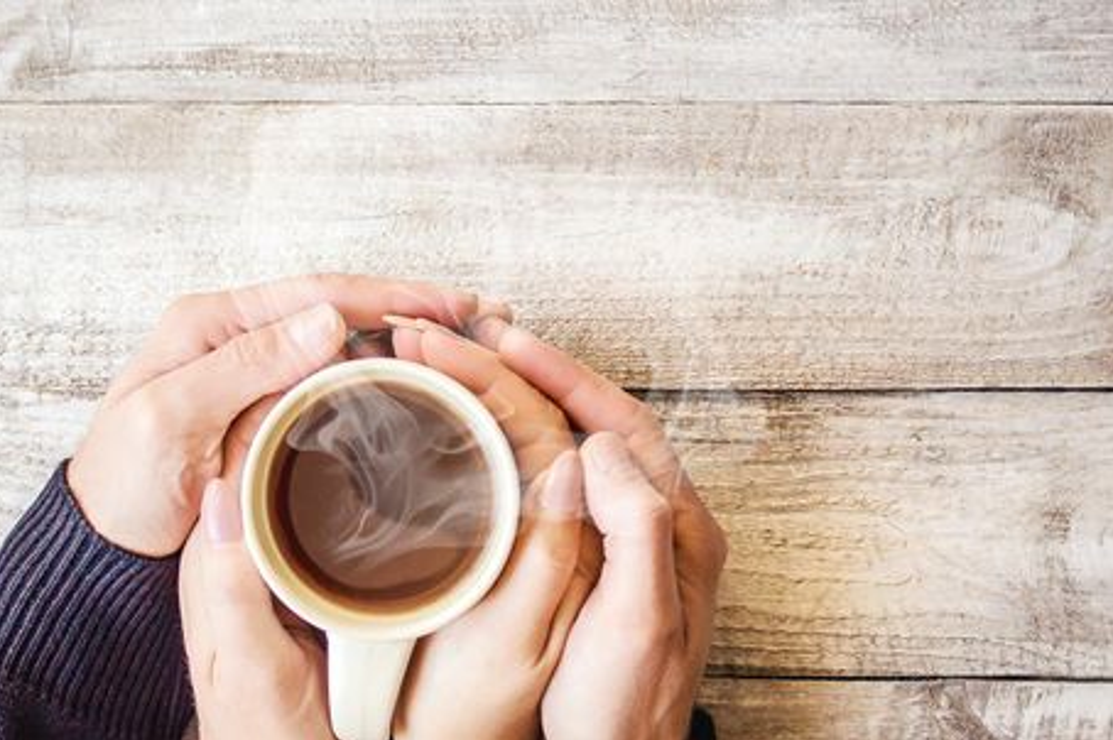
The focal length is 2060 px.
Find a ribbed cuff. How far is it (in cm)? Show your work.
Pixel: (84, 623)
Edge pixels: (11, 532), (177, 738)
Size in the image = sqrt((177 - 11)^2 + (738 - 532)^2) = 265 px
Actual size: about 8.7 cm
Distance = focal length * actual size / size in the image = 2060 * 8.7 / 265 = 67.6 cm
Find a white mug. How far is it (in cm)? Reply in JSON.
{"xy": [354, 628], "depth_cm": 61.3}
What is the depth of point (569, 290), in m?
0.715
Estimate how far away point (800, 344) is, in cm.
71.7
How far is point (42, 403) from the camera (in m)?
0.717
